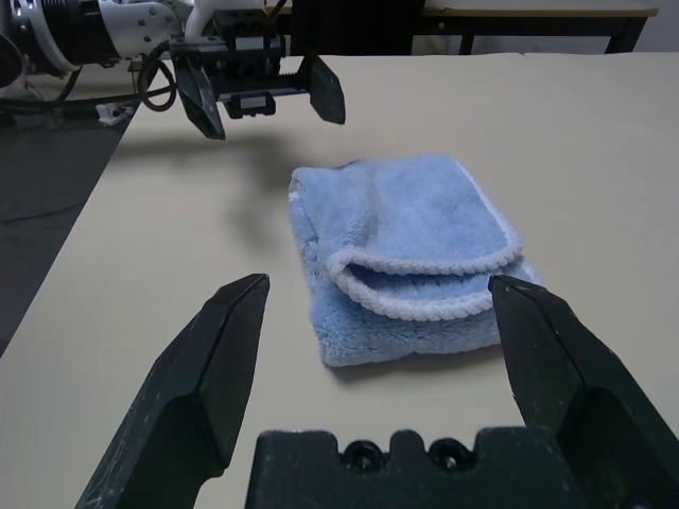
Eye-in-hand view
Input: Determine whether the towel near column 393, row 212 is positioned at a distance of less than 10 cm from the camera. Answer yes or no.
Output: no
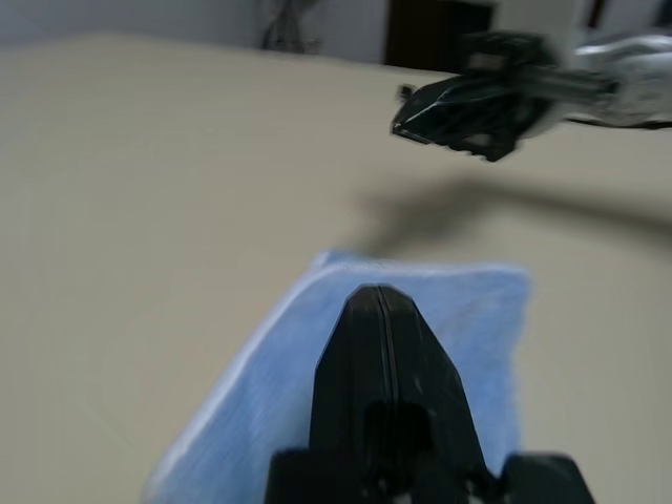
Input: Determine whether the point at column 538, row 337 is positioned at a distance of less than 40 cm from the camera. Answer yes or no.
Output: yes
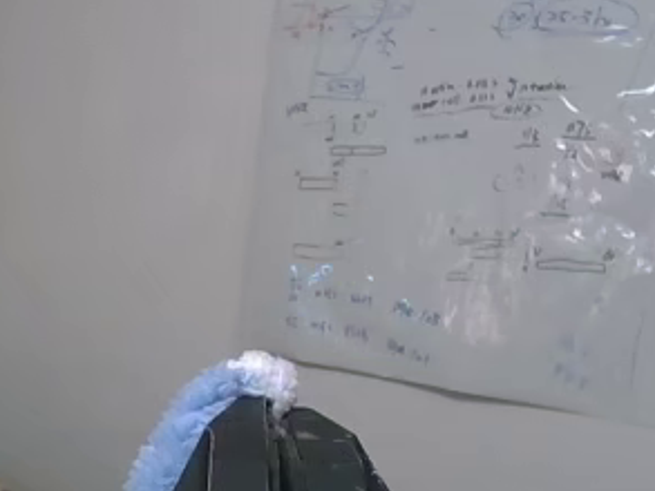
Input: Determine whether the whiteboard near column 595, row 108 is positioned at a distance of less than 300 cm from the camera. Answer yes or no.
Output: yes
